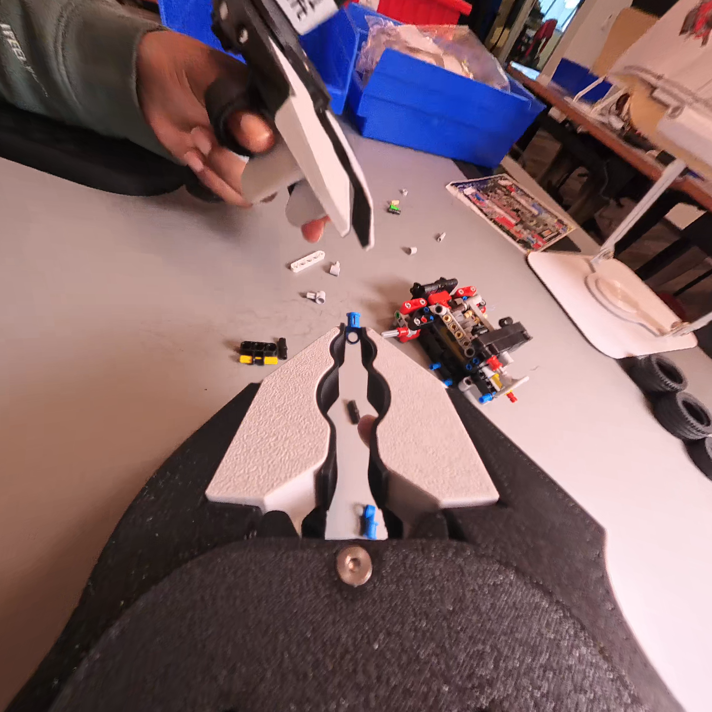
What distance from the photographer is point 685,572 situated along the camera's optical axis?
20.9cm

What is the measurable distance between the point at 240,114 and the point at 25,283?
0.541ft

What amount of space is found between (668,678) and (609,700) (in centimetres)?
24.0

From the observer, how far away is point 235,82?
0.153 m

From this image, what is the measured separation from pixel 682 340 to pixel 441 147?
0.441 metres

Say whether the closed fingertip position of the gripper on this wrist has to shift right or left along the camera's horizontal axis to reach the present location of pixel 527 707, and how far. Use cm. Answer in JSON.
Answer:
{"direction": "right", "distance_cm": 2.1}

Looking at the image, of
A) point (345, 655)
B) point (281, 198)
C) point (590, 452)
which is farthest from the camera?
point (281, 198)

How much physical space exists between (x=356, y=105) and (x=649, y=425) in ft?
1.713

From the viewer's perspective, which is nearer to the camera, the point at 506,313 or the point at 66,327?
the point at 66,327

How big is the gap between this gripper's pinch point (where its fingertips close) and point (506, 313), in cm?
22.9

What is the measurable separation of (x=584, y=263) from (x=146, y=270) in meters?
0.531

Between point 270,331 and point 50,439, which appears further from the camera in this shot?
point 270,331

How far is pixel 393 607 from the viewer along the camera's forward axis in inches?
1.77

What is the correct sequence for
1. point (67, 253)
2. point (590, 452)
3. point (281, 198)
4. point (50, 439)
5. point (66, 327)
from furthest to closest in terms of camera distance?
point (281, 198), point (590, 452), point (67, 253), point (66, 327), point (50, 439)

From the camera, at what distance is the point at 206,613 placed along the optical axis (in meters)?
0.044

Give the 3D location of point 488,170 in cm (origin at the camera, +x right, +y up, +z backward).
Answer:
(23.9, 33.3, -53.6)

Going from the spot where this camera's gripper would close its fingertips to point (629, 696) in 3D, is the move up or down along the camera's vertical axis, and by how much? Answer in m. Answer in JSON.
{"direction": "down", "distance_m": 0.058}

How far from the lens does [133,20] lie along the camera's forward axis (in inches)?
7.17

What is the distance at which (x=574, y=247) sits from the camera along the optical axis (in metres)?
0.463

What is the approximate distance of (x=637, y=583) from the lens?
194 millimetres

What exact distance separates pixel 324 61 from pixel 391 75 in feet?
0.593

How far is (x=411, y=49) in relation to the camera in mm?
406

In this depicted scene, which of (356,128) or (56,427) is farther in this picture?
(356,128)

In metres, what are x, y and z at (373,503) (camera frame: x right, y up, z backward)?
(0.010, -0.085, -0.172)

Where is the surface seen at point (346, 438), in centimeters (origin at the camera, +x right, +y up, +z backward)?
(-0.6, -5.2, -18.8)

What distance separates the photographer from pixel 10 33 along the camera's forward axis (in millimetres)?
187

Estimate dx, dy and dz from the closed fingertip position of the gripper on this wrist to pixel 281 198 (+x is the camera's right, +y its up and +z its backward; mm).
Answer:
(-77, 148, -155)
